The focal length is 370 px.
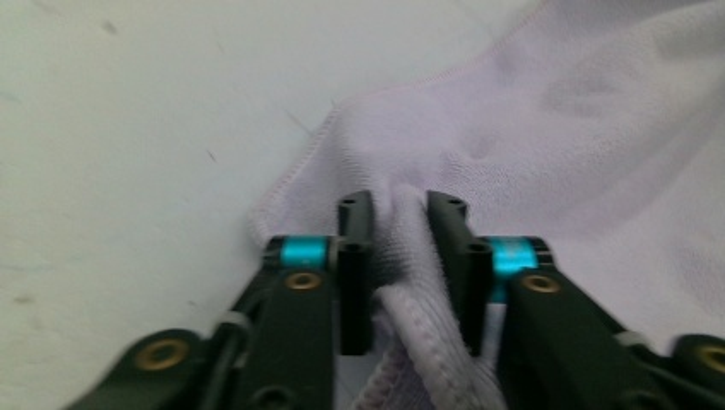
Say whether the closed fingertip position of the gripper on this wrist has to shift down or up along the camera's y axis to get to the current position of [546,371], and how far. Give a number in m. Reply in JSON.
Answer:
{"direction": "down", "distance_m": 0.018}

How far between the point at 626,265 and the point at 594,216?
2.8 cm

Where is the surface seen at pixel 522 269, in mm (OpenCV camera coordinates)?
(35, 14, 80)

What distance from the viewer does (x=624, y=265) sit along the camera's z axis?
0.179 metres

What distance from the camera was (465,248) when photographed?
0.083 metres

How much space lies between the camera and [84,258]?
0.144 meters

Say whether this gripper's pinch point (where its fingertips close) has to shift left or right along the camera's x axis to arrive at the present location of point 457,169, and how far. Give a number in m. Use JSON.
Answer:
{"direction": "right", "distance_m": 0.035}

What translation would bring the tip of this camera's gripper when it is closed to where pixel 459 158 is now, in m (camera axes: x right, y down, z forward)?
(0.037, -0.030, 0.065)

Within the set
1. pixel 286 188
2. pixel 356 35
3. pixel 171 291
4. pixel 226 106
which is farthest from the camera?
pixel 356 35

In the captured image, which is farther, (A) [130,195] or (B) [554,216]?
(B) [554,216]

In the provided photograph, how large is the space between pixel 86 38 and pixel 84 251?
0.419 ft

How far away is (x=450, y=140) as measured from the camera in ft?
0.612

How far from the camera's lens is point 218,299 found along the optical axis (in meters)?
0.143

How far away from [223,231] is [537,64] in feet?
0.654

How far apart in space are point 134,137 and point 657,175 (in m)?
0.269

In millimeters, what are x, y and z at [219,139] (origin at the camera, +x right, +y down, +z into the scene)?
(-69, -32, 178)

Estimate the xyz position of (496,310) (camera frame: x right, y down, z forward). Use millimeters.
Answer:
(30, 24, 84)

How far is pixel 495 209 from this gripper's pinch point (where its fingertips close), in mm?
79

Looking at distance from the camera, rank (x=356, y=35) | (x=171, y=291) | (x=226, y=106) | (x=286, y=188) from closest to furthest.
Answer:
1. (x=171, y=291)
2. (x=286, y=188)
3. (x=226, y=106)
4. (x=356, y=35)

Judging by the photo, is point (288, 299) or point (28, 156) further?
point (28, 156)

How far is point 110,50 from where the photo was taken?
197 mm

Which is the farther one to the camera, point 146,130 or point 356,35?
point 356,35

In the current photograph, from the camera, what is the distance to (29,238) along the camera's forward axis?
0.145 meters

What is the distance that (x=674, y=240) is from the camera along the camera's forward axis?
0.610 feet

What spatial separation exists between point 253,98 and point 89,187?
85 mm

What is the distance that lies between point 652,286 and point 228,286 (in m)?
0.193

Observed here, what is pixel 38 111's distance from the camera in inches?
6.84
